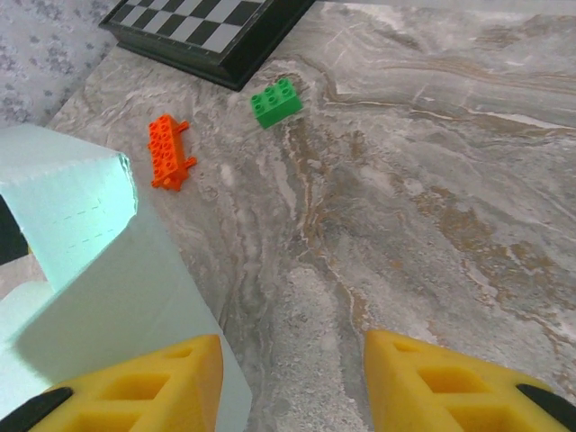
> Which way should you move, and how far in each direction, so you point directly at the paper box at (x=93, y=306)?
Left: 0.050 metres, up: 0.014 metres.
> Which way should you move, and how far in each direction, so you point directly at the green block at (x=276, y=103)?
Left: 0.013 metres, up: 0.024 metres.
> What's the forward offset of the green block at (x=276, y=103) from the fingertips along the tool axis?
About 0.303 metres.
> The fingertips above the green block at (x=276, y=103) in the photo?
No.
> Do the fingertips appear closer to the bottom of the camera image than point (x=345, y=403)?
No.
